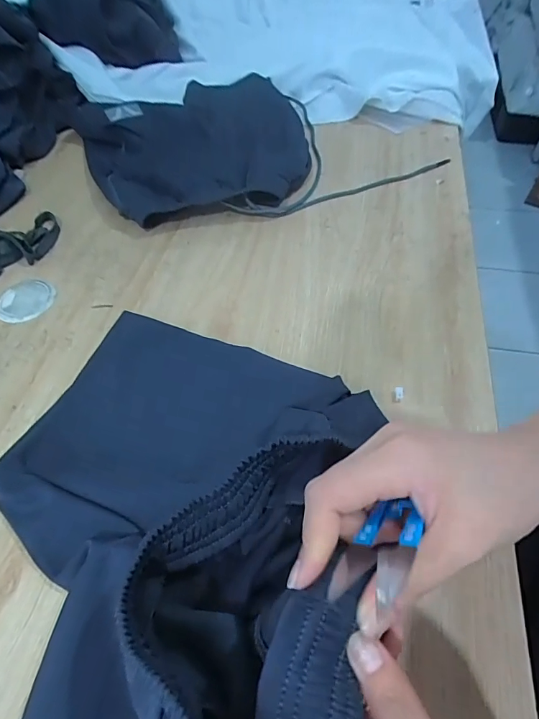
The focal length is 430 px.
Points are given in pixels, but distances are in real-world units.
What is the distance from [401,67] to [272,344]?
0.57 metres

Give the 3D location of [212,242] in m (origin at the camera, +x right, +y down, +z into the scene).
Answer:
(-0.072, -0.145, 0.540)

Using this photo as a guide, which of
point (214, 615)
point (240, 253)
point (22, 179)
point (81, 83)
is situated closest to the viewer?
point (214, 615)

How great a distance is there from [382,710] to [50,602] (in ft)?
0.79

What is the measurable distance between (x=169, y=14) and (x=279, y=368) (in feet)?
2.79

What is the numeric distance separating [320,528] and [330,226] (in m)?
0.44

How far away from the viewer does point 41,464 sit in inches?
13.31

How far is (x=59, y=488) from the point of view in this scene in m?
0.33

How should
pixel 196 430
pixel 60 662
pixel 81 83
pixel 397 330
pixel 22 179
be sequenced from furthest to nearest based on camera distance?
pixel 81 83 → pixel 22 179 → pixel 397 330 → pixel 196 430 → pixel 60 662

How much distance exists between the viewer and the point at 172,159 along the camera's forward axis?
0.60m

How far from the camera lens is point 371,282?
48.1 cm

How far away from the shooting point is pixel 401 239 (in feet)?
1.73

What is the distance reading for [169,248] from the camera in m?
0.53

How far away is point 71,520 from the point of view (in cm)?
31.6

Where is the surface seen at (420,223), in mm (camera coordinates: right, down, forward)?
(187, -167, 543)

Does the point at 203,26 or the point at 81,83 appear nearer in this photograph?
the point at 81,83

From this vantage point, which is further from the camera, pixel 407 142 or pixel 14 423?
pixel 407 142

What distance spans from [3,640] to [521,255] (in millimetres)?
1911

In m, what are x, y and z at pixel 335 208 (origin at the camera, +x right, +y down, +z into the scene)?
(0.086, -0.197, 0.573)

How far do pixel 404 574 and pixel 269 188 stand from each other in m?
0.50

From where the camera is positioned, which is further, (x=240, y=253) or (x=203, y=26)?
(x=203, y=26)

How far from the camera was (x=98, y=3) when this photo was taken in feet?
2.51

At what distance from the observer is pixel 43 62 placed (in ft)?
2.27
